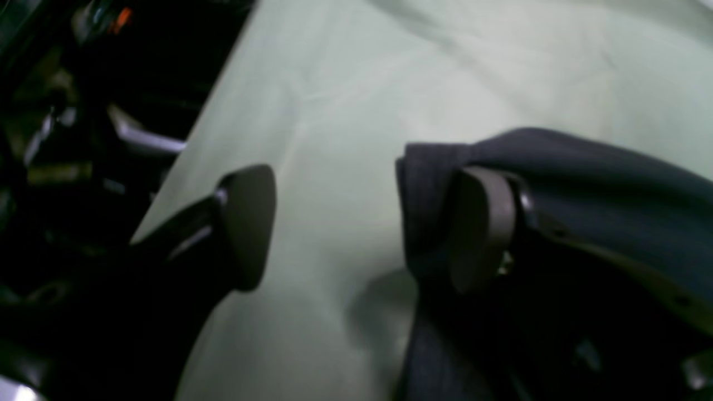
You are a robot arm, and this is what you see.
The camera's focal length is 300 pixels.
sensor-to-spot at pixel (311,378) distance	0.202 meters
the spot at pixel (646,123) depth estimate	0.241 meters
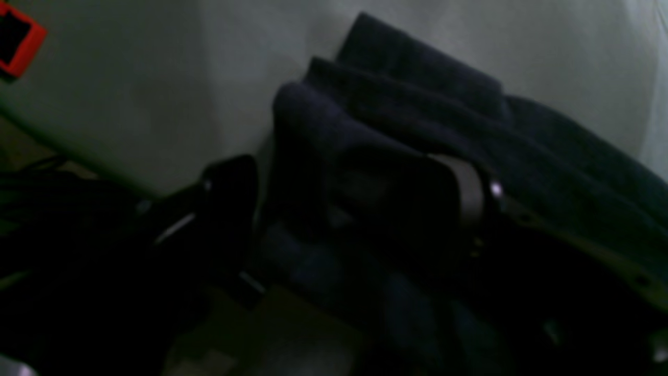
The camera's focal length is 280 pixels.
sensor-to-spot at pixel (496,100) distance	0.126 meters
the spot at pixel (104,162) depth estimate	0.135 meters
